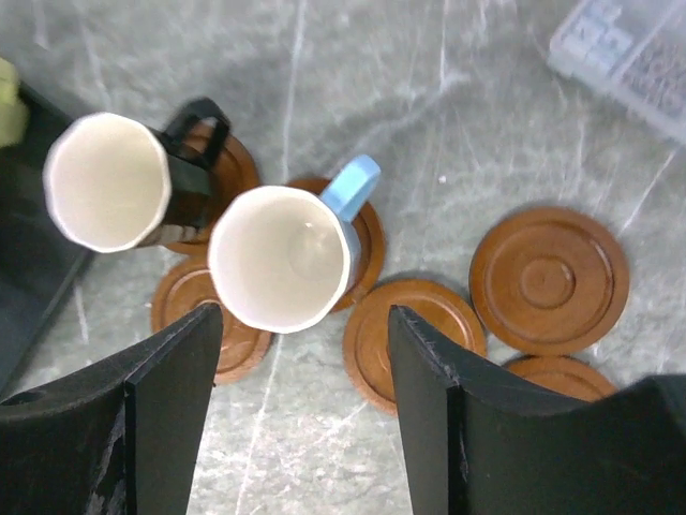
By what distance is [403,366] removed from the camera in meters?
0.12

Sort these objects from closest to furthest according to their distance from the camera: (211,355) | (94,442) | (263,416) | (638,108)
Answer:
(94,442) → (211,355) → (638,108) → (263,416)

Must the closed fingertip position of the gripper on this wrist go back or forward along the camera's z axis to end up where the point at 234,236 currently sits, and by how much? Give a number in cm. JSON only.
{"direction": "forward", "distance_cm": 12.8}

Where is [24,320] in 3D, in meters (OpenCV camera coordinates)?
(-0.302, 0.059, 0.424)

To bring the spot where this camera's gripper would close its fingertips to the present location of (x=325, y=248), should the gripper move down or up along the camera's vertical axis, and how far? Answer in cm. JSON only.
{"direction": "up", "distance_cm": 2.5}

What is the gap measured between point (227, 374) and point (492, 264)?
0.757 ft

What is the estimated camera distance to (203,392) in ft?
0.42

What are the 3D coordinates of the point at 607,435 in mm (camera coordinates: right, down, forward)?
(23, 16, 42)

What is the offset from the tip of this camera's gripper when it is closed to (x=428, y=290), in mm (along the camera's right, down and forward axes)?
(77, 7, 211)

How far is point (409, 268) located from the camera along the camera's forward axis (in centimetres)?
37.1

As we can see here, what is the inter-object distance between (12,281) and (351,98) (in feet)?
1.17

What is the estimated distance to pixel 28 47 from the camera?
0.41 metres

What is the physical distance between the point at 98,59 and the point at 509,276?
0.39m

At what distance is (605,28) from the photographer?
0.32 m

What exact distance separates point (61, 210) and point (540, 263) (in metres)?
0.33

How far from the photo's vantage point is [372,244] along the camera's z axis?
1.192 ft

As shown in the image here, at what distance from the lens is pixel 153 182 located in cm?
27.9

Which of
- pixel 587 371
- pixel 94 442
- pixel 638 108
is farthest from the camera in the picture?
pixel 587 371

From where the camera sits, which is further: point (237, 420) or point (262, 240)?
point (237, 420)

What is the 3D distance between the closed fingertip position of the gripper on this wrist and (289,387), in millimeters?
261

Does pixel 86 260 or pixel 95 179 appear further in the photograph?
pixel 86 260

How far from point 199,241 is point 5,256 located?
0.20 metres

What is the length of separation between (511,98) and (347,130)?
12.6cm

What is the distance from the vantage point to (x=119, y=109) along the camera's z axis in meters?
0.40

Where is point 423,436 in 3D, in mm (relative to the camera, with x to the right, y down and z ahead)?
(17, 38, 99)

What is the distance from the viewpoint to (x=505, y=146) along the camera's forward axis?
35.6cm

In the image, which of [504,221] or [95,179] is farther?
[504,221]
